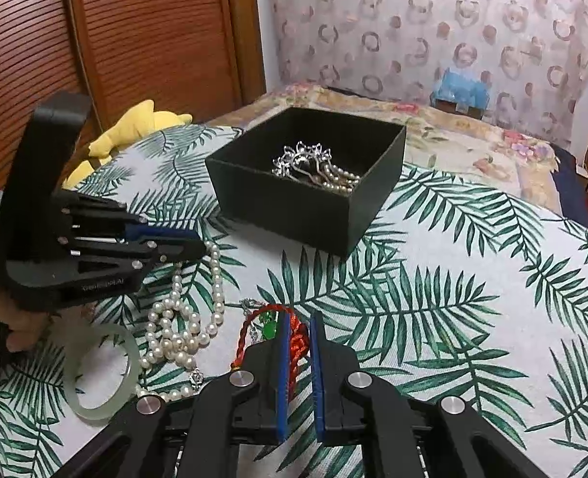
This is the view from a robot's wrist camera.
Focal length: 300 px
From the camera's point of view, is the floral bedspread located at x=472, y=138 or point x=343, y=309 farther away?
floral bedspread located at x=472, y=138
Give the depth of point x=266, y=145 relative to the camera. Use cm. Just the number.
28.8
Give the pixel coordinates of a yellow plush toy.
x=132, y=128
